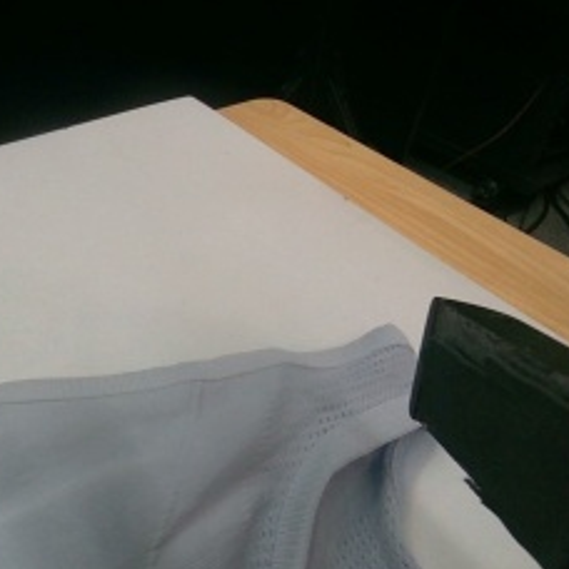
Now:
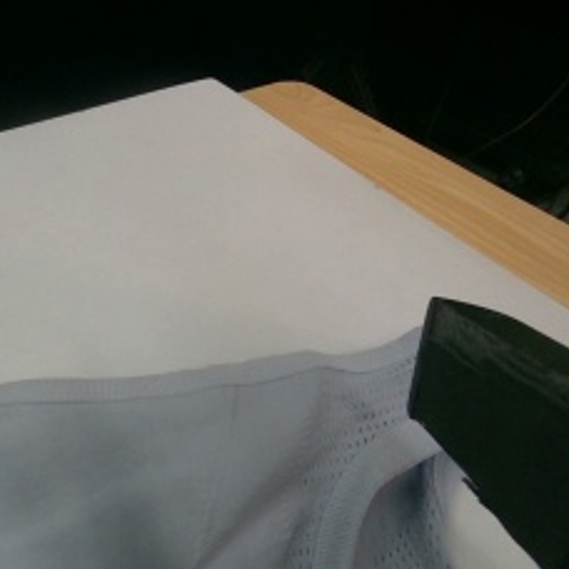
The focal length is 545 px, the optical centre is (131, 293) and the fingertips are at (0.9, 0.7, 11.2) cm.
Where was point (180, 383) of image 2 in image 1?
[152, 379]
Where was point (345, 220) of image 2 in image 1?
[315, 230]
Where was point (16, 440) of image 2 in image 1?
[0, 434]
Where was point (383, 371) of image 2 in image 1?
[344, 367]
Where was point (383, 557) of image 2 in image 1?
[345, 541]
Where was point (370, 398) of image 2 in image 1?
[330, 391]
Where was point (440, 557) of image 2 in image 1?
[394, 539]
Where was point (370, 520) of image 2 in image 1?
[329, 504]
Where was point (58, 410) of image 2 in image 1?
[41, 407]
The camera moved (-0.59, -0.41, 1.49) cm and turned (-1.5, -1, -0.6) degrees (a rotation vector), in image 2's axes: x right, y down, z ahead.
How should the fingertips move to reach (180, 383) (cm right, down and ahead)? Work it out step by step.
Same point in image 1: (152, 379)
Lens distortion: small
Corrected for the turn = (152, 379) rotated by (1.5, 1, 0.6) degrees = (161, 365)
Disparity in x = 161 - 180 = -19 px
Pixels from centre = 161 - 131 = 30 px
Depth = (focal length * move right - pixels from centre * move ahead) / disparity = (545 * (-0.59) - 30 * 1.49) / (-19) = (-321.55 - 44.7) / (-19) = -366.25 / (-19) = 19.3 cm
Right of the camera = (x - centre x) * depth / focal length = (180 - 131) * 19.3 / 545 = 1.7 cm
Down from the camera = (y - centre y) * depth / focal length = (383 - 293) * 19.3 / 545 = 3.2 cm
Offset = (right, down, depth) - fingertips = (1.7, 3.2, 19.3) - (0.9, 0.7, 11.2) = (0.8, 2.5, 8.1) cm
Between the fingers? no
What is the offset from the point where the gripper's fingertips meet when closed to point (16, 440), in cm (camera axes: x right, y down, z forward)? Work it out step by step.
Same point in image 1: (0, 434)
Lens distortion: small
Corrected for the turn = (0, 434) rotated by (1.5, 1, 0.6) degrees = (9, 417)
Disparity in y = 417 - 440 = -23 px
Pixels from centre = 417 - 293 = 124 px
Depth = (focal length * move down - pixels from centre * move ahead) / disparity = (545 * (-0.41) - 124 * 1.49) / (-23) = (-223.45 - 184.76) / (-23) = -408.21 / (-23) = 17.7 cm
Right of the camera = (x - centre x) * depth / focal length = (16 - 131) * 17.7 / 545 = -3.7 cm
Down from the camera = (y - centre y) * depth / focal length = (440 - 293) * 17.7 / 545 = 4.8 cm
Offset = (right, down, depth) - fingertips = (-3.7, 4.8, 17.7) - (0.9, 0.7, 11.2) = (-4.6, 4.1, 6.5) cm
Between the fingers? no
